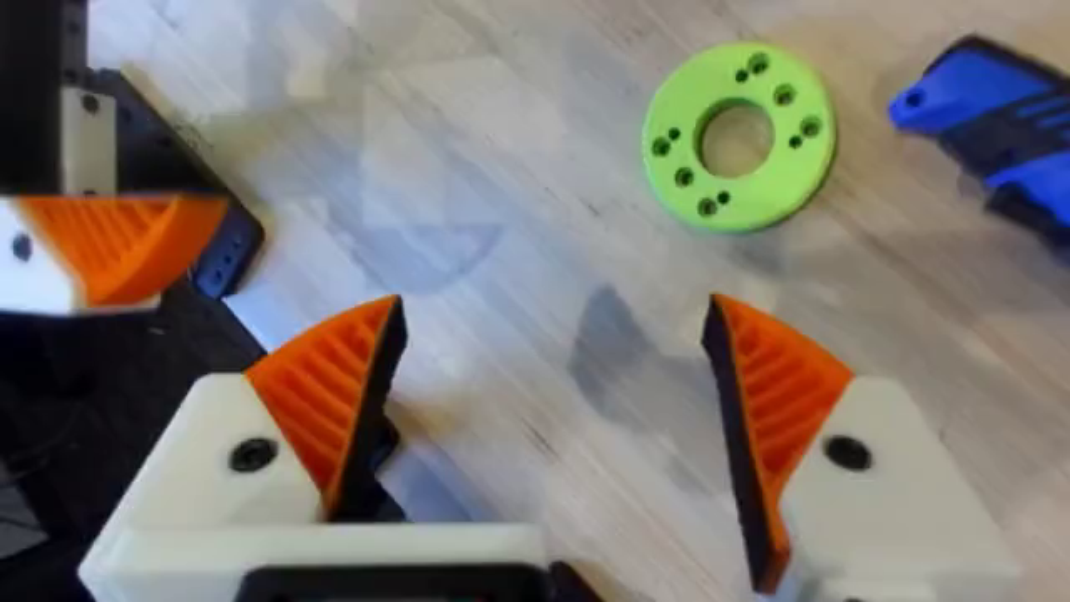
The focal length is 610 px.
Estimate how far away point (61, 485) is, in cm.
217.4
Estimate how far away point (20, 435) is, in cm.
224.2
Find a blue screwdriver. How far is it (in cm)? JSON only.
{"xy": [987, 116], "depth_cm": 24.1}
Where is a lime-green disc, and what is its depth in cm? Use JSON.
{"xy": [741, 137], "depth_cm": 30.5}
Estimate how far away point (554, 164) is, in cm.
34.8
